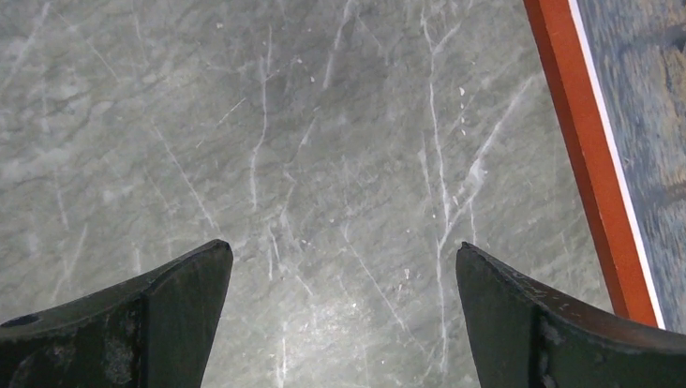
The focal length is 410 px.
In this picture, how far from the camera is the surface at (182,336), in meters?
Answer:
Somewhere near 0.110 m.
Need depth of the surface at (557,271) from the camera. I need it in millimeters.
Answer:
About 319 mm from the camera.
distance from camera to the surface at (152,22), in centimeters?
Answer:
The camera is 28.9 cm from the surface at (152,22).
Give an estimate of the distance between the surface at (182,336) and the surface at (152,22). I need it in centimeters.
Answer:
Estimated: 25.6 cm.
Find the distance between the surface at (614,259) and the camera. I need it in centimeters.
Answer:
Close to 31.0 cm.
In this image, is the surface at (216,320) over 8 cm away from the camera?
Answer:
Yes
